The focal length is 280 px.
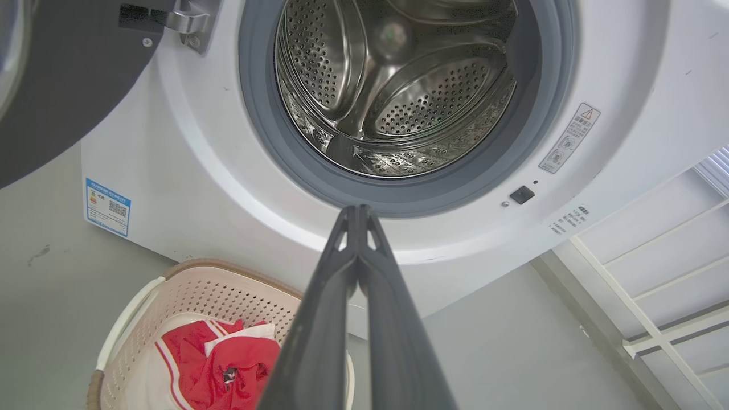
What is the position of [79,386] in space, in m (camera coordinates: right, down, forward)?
(-0.381, 0.257, 0.352)

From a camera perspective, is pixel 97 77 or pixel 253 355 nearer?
pixel 97 77

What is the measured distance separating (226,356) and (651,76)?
0.585 meters

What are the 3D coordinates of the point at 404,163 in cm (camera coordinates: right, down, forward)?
(10.7, -8.4, 70.3)

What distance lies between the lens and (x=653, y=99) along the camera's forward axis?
25.6 centimetres

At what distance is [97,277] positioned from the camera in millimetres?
439

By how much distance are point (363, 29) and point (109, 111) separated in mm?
506

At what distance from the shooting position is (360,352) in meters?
0.608

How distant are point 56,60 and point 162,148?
0.164 metres

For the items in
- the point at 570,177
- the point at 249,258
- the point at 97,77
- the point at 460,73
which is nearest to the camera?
the point at 97,77

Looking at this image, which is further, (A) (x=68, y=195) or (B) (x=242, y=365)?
(A) (x=68, y=195)

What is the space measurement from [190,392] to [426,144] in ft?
2.172

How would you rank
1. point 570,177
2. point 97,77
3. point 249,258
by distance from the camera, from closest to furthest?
1. point 97,77
2. point 570,177
3. point 249,258

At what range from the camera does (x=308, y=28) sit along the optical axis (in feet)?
2.033

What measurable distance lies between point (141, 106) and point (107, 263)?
12.39 inches

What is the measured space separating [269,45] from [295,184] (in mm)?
172

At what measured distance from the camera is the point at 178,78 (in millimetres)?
307

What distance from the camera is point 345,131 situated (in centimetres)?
75.6

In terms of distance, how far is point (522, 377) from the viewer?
0.864 m

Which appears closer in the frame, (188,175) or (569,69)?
(569,69)

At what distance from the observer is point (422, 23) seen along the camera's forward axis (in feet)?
1.920

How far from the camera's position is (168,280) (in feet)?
1.216

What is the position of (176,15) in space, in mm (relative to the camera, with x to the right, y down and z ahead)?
(-162, -160, 238)
